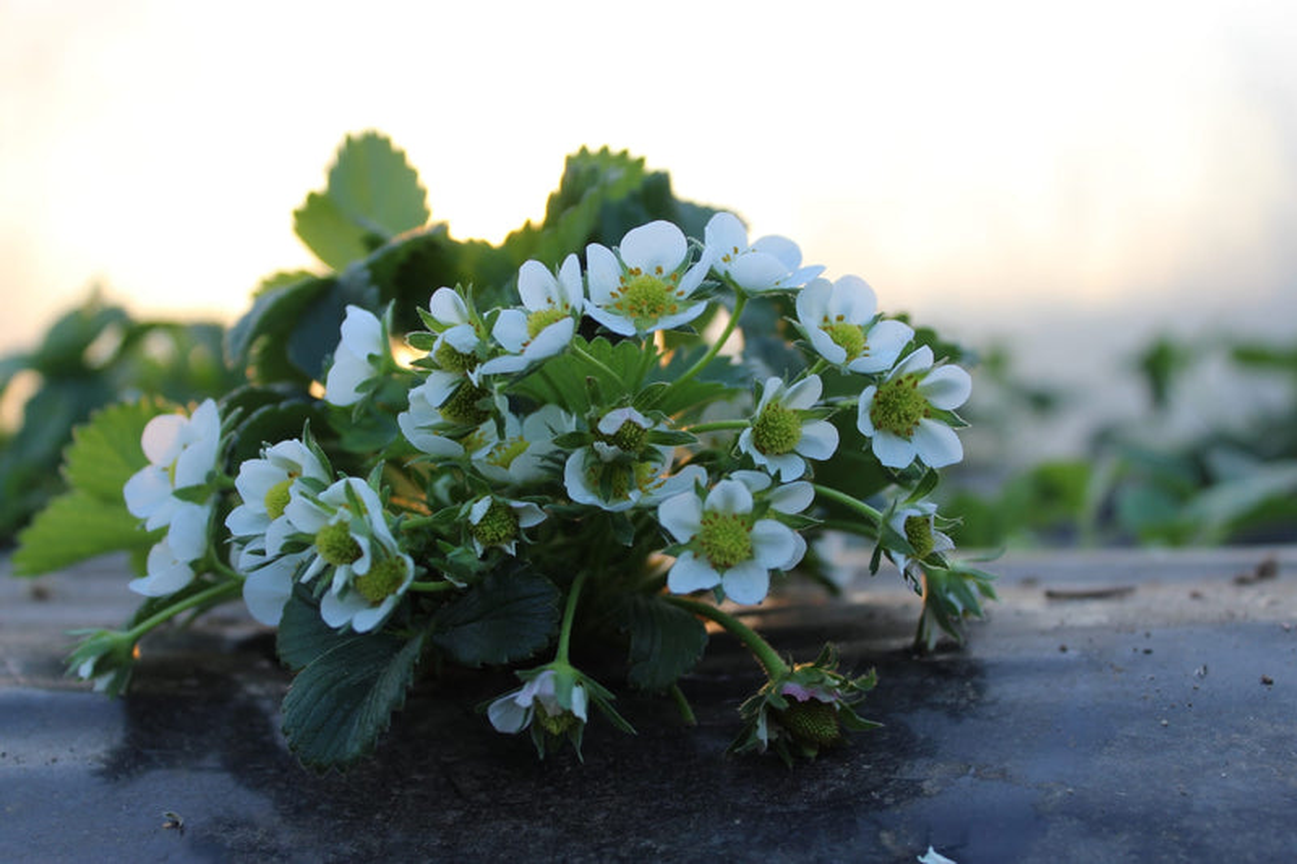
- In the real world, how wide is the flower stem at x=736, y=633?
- About 3 mm, judging by the image.
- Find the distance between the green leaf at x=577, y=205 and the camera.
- Estimated at 373 mm.
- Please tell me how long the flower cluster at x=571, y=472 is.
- Looks like 155 mm.
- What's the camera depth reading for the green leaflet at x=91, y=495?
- Depth: 417 mm.
